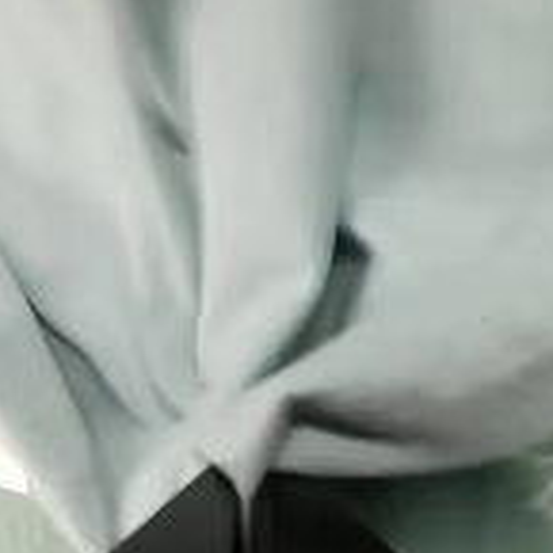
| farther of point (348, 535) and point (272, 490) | point (272, 490) |
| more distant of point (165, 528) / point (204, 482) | point (204, 482) |
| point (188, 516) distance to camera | 5.9 inches |
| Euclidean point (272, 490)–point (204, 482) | 0.5 inches |
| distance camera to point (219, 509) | 6.1 inches |
